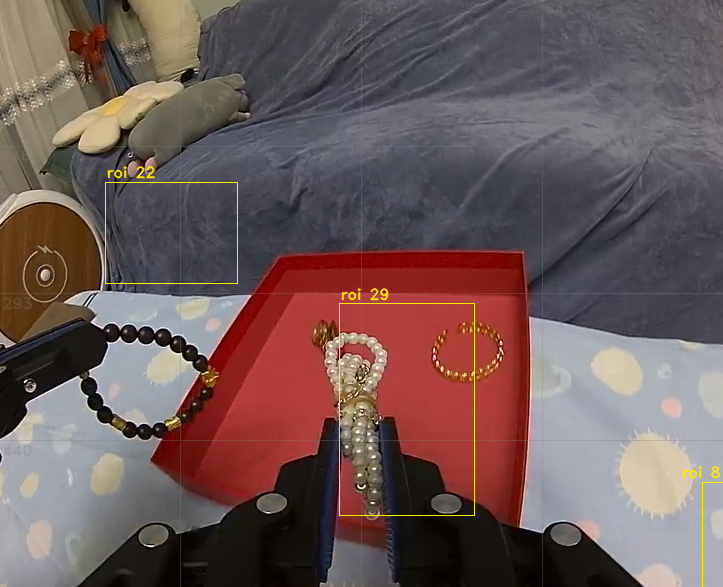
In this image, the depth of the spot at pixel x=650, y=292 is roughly 59 cm.
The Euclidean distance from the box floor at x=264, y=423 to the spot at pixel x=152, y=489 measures 12 cm.
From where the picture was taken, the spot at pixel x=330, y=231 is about 82 cm away.
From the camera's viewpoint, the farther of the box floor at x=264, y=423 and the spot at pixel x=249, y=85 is the spot at pixel x=249, y=85.
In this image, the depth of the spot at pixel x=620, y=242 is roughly 60 cm.
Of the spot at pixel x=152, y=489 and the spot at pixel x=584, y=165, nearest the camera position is the spot at pixel x=152, y=489.
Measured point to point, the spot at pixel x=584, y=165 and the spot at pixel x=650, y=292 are 27 cm apart.
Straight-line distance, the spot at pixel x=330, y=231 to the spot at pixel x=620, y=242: 58 cm.
